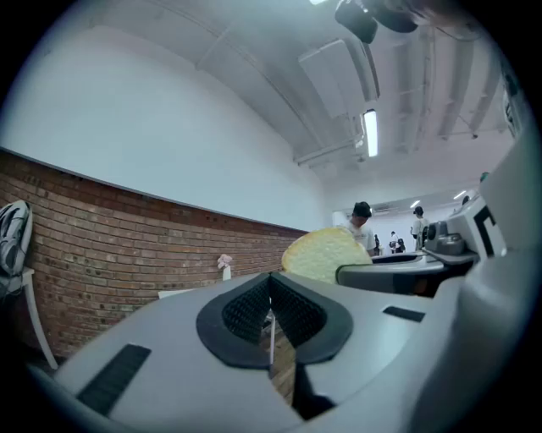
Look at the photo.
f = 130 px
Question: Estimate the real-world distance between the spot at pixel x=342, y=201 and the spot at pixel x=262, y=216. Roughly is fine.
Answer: ~301 centimetres.

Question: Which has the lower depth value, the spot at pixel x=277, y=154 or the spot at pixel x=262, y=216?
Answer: The spot at pixel x=262, y=216.

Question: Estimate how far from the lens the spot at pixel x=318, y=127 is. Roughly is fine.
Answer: ~210 centimetres.

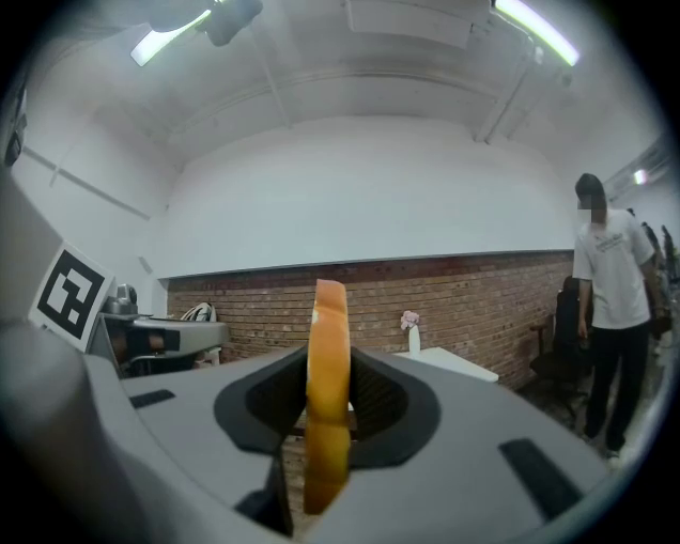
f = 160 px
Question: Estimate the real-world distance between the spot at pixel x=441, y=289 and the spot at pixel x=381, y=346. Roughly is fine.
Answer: ~62 centimetres.

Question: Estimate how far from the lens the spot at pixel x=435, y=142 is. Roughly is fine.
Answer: ~124 centimetres.

